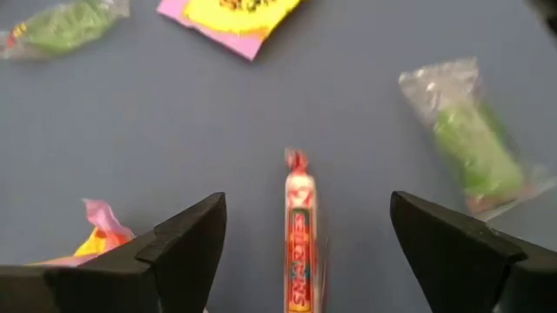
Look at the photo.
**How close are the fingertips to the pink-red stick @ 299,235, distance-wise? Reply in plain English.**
The Euclidean distance from the gripper fingertips to the pink-red stick @ 299,235 is 1.3cm.

